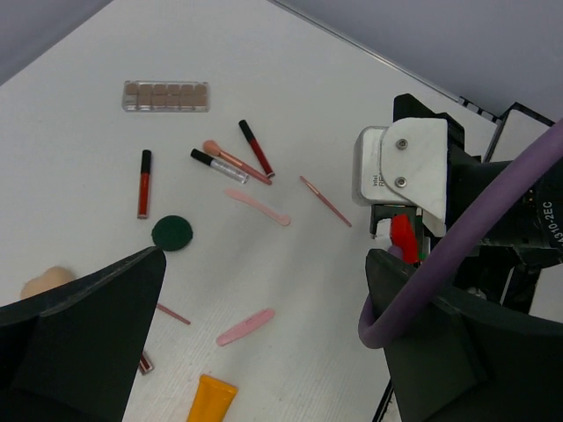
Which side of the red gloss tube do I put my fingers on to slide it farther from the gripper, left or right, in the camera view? Right.
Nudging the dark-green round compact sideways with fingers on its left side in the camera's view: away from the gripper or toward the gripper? Toward the gripper.
